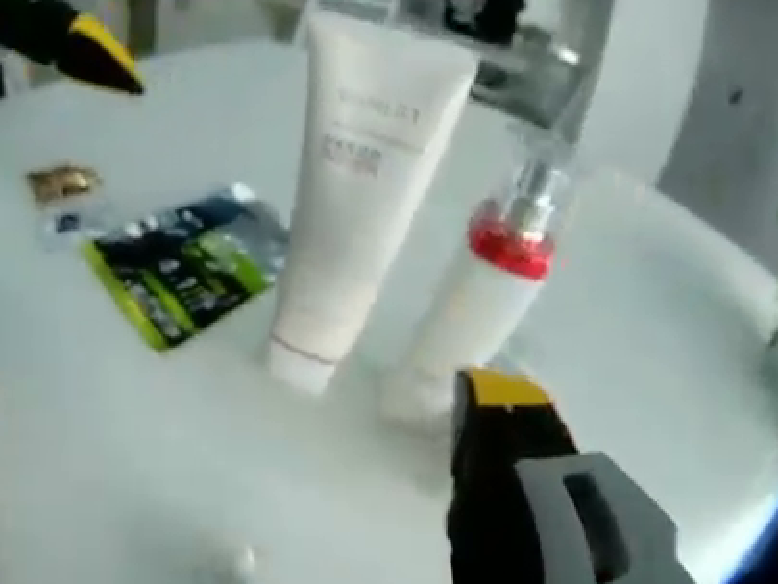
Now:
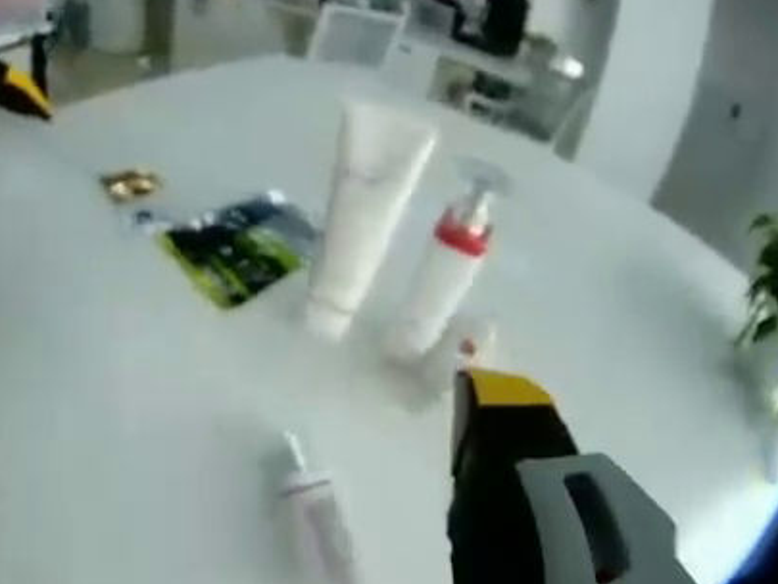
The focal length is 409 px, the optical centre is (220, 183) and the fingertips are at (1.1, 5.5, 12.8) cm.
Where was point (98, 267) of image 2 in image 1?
[5, 289]
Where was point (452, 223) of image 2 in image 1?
[495, 225]
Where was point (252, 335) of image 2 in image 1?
[197, 389]
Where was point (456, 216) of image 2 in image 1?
[501, 213]
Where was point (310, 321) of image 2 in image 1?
[278, 370]
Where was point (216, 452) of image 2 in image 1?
[140, 559]
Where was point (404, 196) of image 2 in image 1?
[419, 174]
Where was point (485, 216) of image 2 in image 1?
[546, 213]
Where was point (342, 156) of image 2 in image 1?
[319, 115]
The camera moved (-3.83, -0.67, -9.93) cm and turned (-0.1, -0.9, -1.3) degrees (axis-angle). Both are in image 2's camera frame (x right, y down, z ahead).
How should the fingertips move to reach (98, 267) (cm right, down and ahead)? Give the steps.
Match in image 1: (5, 289)
Lens distortion: too large to triangulate
Estimated depth ≈ 35.0 cm
Right of the camera ≈ -10.9 cm
Down from the camera ≈ 7.6 cm
From the fingertips = (right, down, depth) - fingertips = (-10.9, 7.6, 35.0) - (1.1, 5.5, 12.8) = (-12.0, 2.1, 22.2) cm
Between the fingers? no
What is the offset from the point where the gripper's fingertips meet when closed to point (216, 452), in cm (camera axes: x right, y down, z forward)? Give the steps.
Match in image 1: (140, 559)
Lens distortion: too large to triangulate
Estimated depth ≈ 21.6 cm
Right of the camera ≈ -0.3 cm
Down from the camera ≈ 16.9 cm
From the fingertips = (right, down, depth) - fingertips = (-0.3, 16.9, 21.6) - (1.1, 5.5, 12.8) = (-1.4, 11.4, 8.8) cm
Between the fingers? no
